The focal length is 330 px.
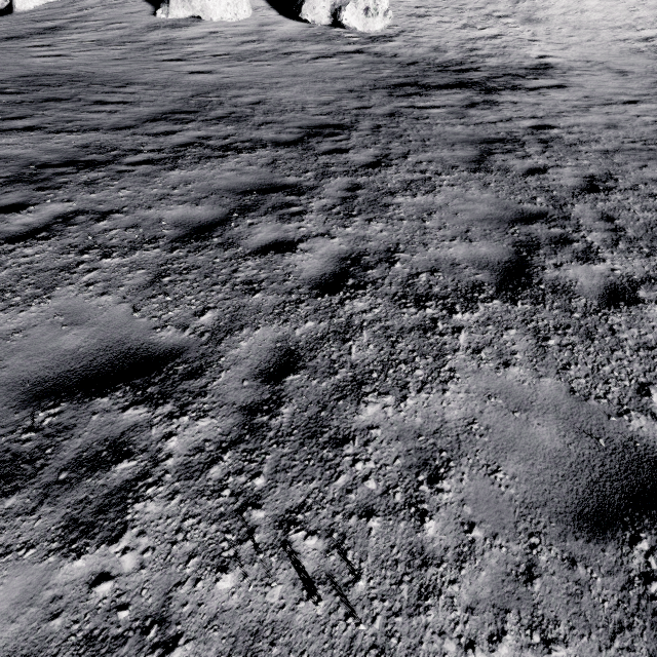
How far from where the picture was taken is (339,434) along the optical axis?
2447 mm

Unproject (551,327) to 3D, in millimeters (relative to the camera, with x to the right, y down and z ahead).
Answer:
(2291, -5, 3371)

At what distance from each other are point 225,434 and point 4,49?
2412cm

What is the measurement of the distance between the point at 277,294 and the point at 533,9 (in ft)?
117

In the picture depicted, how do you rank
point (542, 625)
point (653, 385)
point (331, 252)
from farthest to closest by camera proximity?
point (331, 252) → point (653, 385) → point (542, 625)

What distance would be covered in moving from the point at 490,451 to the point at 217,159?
6897 mm

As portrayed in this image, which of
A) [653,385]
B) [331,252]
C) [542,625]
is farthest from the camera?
[331,252]

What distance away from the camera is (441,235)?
4.67 m

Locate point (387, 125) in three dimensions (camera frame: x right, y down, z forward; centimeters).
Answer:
(158, -542, 879)

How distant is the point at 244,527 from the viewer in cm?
201

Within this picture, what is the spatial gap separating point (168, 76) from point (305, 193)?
1127 centimetres

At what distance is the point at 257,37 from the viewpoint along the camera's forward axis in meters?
17.9

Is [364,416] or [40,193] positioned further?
[40,193]

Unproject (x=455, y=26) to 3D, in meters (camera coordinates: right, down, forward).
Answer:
(8.45, -20.16, 21.91)

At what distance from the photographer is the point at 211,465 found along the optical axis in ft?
7.41

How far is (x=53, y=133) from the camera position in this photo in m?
7.46

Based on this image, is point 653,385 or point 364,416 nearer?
point 364,416

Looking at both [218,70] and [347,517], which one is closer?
[347,517]

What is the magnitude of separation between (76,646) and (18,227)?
5014mm

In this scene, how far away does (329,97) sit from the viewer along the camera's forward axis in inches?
426

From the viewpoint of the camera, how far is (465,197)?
5.66 meters

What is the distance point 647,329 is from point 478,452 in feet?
8.55

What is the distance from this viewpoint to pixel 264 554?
1913mm
